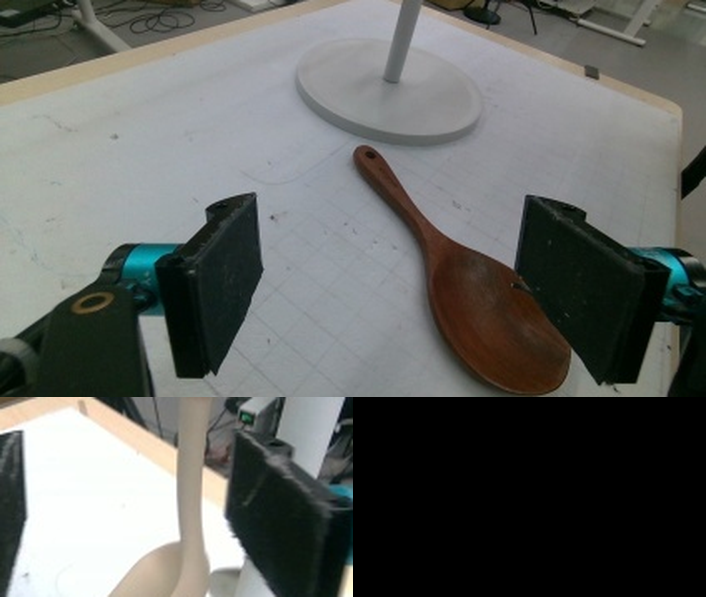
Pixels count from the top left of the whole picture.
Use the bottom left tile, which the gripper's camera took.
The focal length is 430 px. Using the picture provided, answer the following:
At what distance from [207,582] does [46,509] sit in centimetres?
33.8

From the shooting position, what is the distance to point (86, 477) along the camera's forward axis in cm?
60.1

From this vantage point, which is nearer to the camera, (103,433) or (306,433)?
(306,433)

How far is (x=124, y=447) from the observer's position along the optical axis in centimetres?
66.3

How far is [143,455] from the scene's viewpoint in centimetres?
65.4

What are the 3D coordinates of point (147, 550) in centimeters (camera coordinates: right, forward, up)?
(-3.5, 50.5, -6.0)

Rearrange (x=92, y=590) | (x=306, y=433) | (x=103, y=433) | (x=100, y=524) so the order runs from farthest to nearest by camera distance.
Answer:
(x=103, y=433) > (x=100, y=524) > (x=92, y=590) > (x=306, y=433)

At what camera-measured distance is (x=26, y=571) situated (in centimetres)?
46.2

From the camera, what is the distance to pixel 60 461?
62.3cm

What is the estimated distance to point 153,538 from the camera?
52.1cm

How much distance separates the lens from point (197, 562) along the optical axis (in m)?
0.24

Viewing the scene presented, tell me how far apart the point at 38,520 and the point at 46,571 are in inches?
3.31

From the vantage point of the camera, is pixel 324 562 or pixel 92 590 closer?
pixel 324 562

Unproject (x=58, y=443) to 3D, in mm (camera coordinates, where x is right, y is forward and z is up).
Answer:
(-186, 660, 84)

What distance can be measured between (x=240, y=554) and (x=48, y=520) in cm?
22.9

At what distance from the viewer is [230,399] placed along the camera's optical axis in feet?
7.29

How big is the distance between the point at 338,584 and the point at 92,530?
1.500 ft
